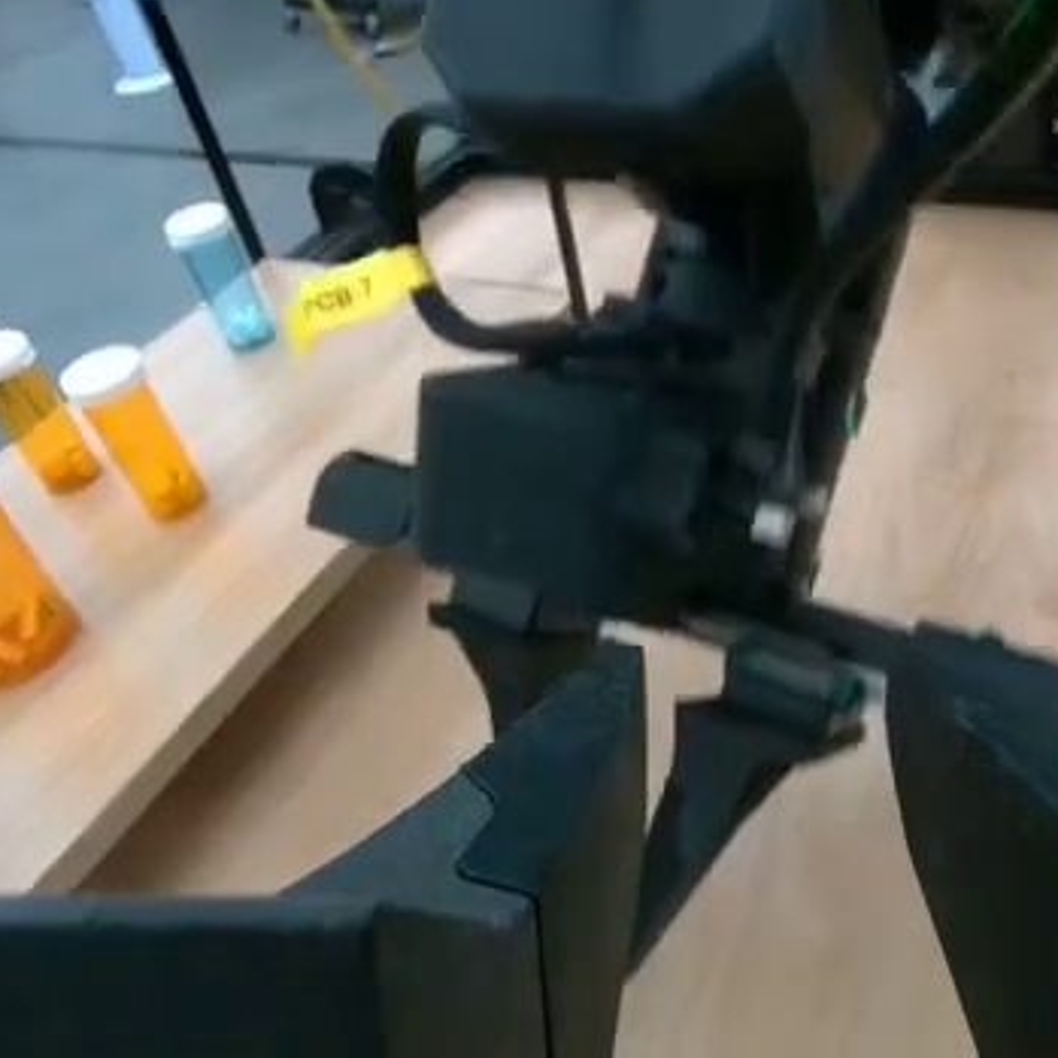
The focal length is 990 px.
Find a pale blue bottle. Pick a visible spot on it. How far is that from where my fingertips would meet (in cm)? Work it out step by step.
Where the fingertips would meet: pixel (762, 694), depth ≈ 11.0 cm
Pale blue bottle: pixel (201, 237), depth ≈ 42.0 cm
Forward = object depth − fingertip depth = 42.0 − 11.0 = 31.0 cm
Right of the fingertips ≈ -21.2 cm
Down from the fingertips ≈ -14.1 cm
Distance = √(forward² + right² + down²) = √(31.0² + (-21.2)² + (-14.1)²) = 40.1 cm
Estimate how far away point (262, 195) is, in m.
2.926
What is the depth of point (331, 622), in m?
0.379
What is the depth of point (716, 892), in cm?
27.7
